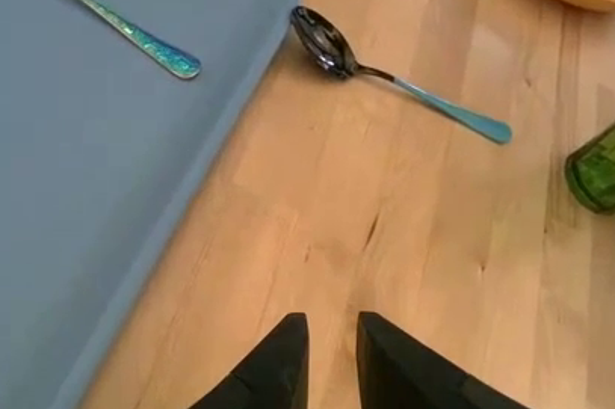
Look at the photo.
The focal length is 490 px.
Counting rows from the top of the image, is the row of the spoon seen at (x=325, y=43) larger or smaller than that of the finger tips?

The row number is smaller for the spoon seen at (x=325, y=43).

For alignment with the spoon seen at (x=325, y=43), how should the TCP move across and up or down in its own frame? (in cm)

In the gripper's frame, pointing the fingers straight at the spoon seen at (x=325, y=43) calls for a shift of 2.1 centimetres right and 7.6 centimetres up.

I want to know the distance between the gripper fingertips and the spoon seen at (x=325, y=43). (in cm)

Measured from the fingertips, the spoon seen at (x=325, y=43) is 29.7 centimetres away.

